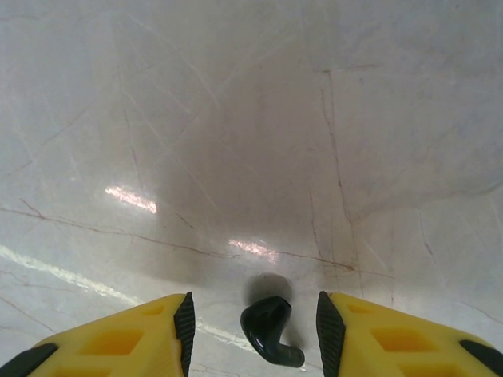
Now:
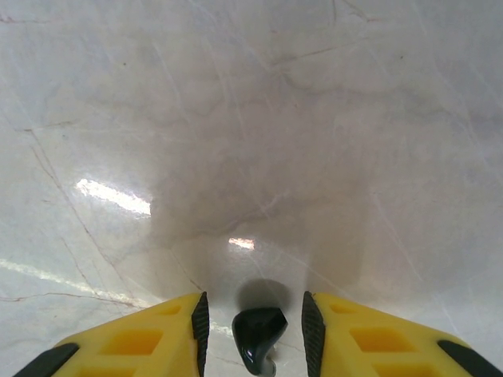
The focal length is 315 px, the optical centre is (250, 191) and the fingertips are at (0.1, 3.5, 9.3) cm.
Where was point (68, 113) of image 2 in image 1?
[376, 56]
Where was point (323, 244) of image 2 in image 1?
out of view
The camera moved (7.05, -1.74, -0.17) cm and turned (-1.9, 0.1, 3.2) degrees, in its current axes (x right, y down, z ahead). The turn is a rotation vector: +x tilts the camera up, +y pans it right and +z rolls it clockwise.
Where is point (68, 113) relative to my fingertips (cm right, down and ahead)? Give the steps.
Match in image 1: (376, 56)
Lens distortion: small
Without the rotation = (376, 56) rotated by (1.9, -0.1, -3.2) degrees = (369, 37)
Disparity in x = 369 - 68 = 301 px
Pixels from centre = 369 - 250 = 119 px
Depth = (focal length * move right - pixels from centre * move ahead) / disparity = (315 * 7.05 - 119 * (-0.17)) / 301 = (2220.75 - (-20.23)) / 301 = 2240.98 / 301 = 7.4 cm
Right of the camera = (x - centre x) * depth / focal length = (68 - 250) * 7.4 / 315 = -4.3 cm
Down from the camera = (y - centre y) * depth / focal length = (113 - 191) * 7.4 / 315 = -1.8 cm
Offset = (right, down, depth) - fingertips = (-4.3, -1.8, 7.4) - (0.1, 3.5, 9.3) = (-4.4, -5.3, -1.9) cm
Would closing now pinch that exact spot? no
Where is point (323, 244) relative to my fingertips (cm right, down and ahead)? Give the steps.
Match in image 1: out of view, so can't triangulate
Estimated depth: about 8.7 cm
Right of the camera = (x - centre x) * depth / focal length = (323 - 250) * 8.7 / 315 = 2.0 cm
Down from the camera = (y - centre y) * depth / focal length = (244 - 191) * 8.7 / 315 = 1.5 cm
Offset = (right, down, depth) - fingertips = (2.0, 1.5, 8.7) - (0.1, 3.5, 9.3) = (1.9, -2.0, -0.6) cm
Would closing now pinch that exact spot? no
